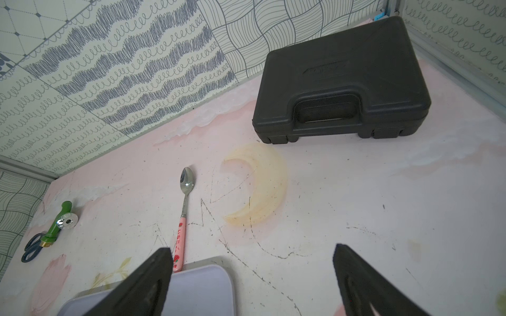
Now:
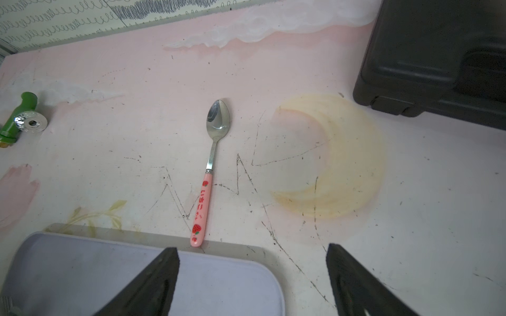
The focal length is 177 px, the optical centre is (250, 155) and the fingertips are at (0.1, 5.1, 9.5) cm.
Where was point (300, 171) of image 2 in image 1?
[239, 196]
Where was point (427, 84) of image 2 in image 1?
[281, 124]
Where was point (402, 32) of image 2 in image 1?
[264, 102]
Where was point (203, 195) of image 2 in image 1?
[179, 233]
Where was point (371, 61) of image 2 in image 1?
[254, 121]
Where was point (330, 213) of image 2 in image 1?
[259, 218]
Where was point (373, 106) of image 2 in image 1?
[272, 142]
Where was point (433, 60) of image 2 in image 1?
[278, 112]
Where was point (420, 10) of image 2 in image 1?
[272, 88]
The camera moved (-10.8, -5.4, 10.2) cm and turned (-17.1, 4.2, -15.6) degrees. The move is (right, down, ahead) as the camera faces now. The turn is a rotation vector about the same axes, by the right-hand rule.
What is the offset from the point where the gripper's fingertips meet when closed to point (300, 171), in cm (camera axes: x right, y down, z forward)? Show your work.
In image 1: (239, 196)
Lens distortion: small
Corrected for the turn = (239, 196) rotated by (17.1, -4.2, 15.6) degrees = (223, 137)
Parallax in x = 223 − 300 = -77 px
Pixels from centre = 223 − 250 = -27 px
Depth = (focal length × move right − pixels from centre × move ahead) / parallax = (177 × (-10.8) − (-27) × 10.2) / (-77) = (-1911.6 − (-275.4)) / (-77) = -1636.2 / (-77) = 21.2 cm
Right of the camera ≈ 6.0 cm
Down from the camera ≈ 1.7 cm
Offset = (right, down, depth) − fingertips = (6.0, 1.7, 21.2) − (0.1, 5.1, 9.5) = (5.9, -3.4, 11.7) cm
Between the fingers? no
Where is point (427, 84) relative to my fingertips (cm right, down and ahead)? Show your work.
In image 1: (281, 124)
Lens distortion: small
Corrected for the turn = (281, 124) rotated by (17.1, -4.2, 15.6) degrees = (286, 75)
Parallax in x = 286 − 427 = -141 px
Pixels from centre = 286 − 250 = 36 px
Depth = (focal length × move right − pixels from centre × move ahead) / parallax = (177 × (-10.8) − 36 × 10.2) / (-141) = (-1911.6 − 367.2) / (-141) = -2278.8 / (-141) = 16.2 cm
Right of the camera ≈ 16.3 cm
Down from the camera ≈ -6.1 cm
Offset = (right, down, depth) − fingertips = (16.3, -6.1, 16.2) − (0.1, 5.1, 9.5) = (16.2, -11.2, 6.7) cm
Between the fingers? no
